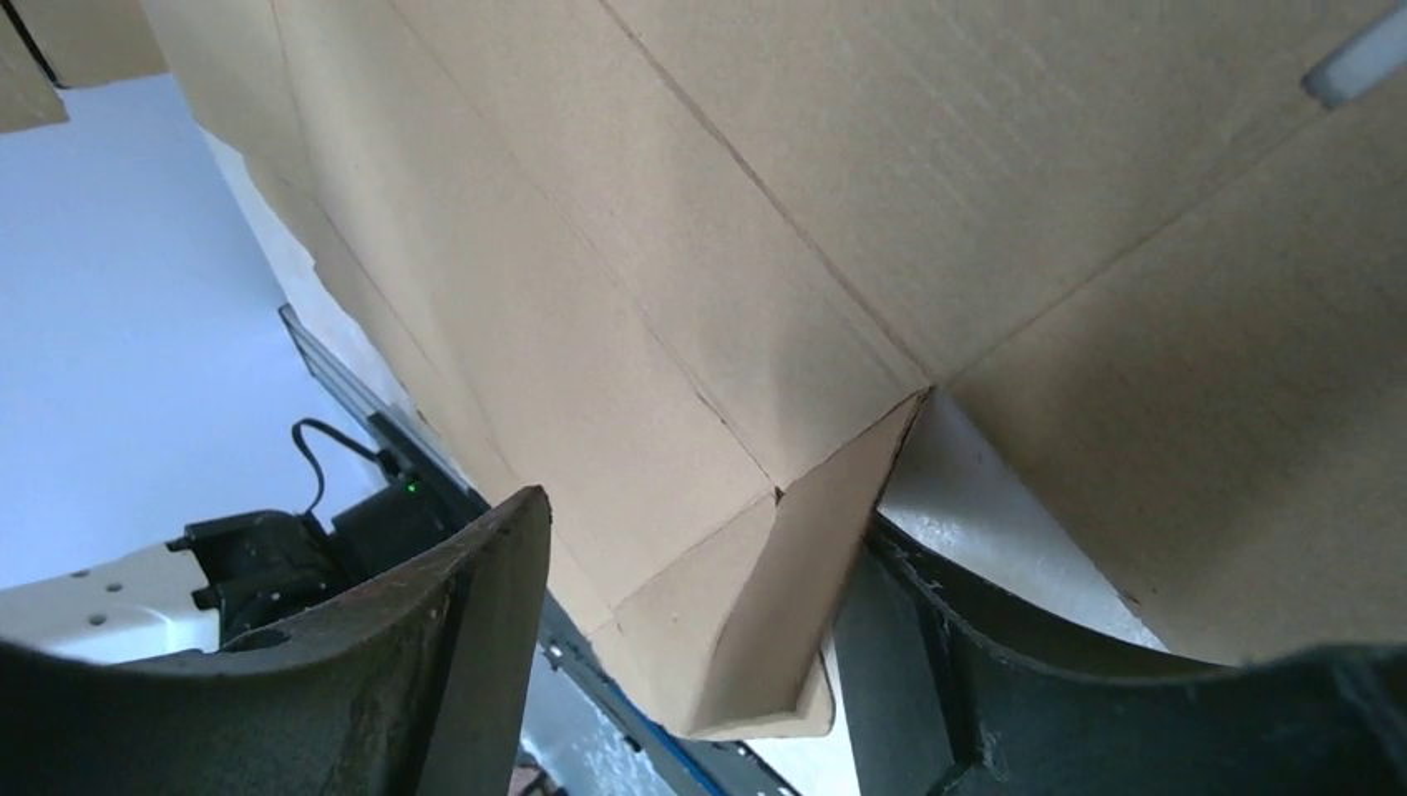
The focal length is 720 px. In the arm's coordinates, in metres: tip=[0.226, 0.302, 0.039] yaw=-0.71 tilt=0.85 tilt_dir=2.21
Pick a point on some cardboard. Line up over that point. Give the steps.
Cardboard: pixel (90, 33)
Going straight down, the gripper lands at: (771, 444)
Offset right in the picture ≈ -0.432 m
Offset up in the picture ≈ 0.018 m
Picture right, in the arm's axes = (cos(yaw), sin(yaw)) = (cos(-0.71), sin(-0.71)) = (0.758, -0.652)
Picture up, in the arm's axes = (-sin(yaw), cos(yaw)) = (0.652, 0.758)
Move = offset right * picture right + offset up * picture up = -0.432 * (0.758, -0.652) + 0.018 * (0.652, 0.758) = (-0.316, 0.295) m
Goal = tip + move = (0.226, 0.302) + (-0.316, 0.295) = (-0.090, 0.597) m
Distance to move = sqrt((-0.316)^2 + 0.295^2) = 0.432 m
Already lined up (within 0.02 m)? 0.432 >= 0.02, so no
